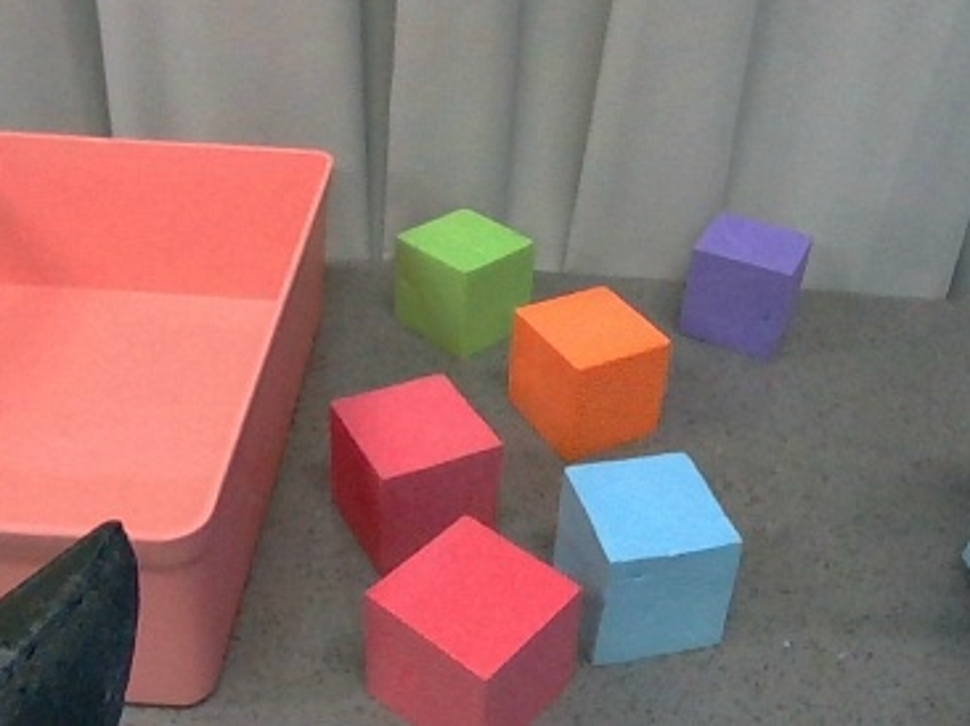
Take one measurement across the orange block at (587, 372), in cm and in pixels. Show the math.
Physical size ≈ 9.2 cm
Endpoints: (510, 393), (669, 351)
Size in the image = √((669 − 510)² + (393 − 351)²) = 164 px
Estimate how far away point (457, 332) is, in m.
0.624
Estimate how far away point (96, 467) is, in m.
0.532
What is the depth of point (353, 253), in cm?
73.0
